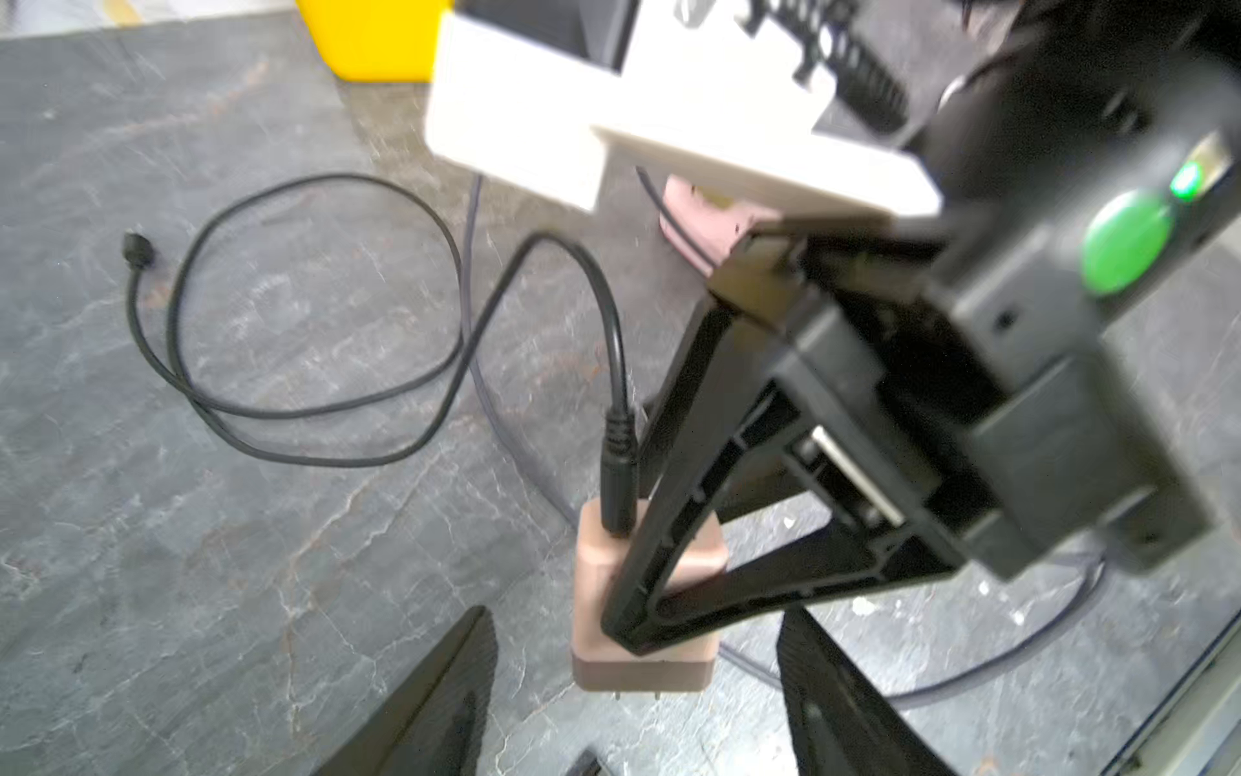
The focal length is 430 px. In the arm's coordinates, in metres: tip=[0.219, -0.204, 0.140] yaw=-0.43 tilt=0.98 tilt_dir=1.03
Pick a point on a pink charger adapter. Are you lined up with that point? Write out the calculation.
Pink charger adapter: at (591, 606)
Going straight down, the gripper lands at: (623, 629)
Offset right in the picture ≈ -0.008 m
Offset up in the picture ≈ 0.005 m
Picture right, in the arm's axes = (cos(yaw), sin(yaw)) = (cos(-0.43), sin(-0.43)) = (0.909, -0.417)
Picture up, in the arm's axes = (-sin(yaw), cos(yaw)) = (0.417, 0.909)
Move = offset right × picture right + offset up × picture up = -0.008 × (0.909, -0.417) + 0.005 × (0.417, 0.909) = (-0.005, 0.008) m
Target = tip + move = (0.219, -0.204) + (-0.005, 0.008) = (0.214, -0.196) m
Length of the move = √((-0.005)² + 0.008²) = 0.009 m
Lined up (within 0.02 m)? 0.009 < 0.02, so yes
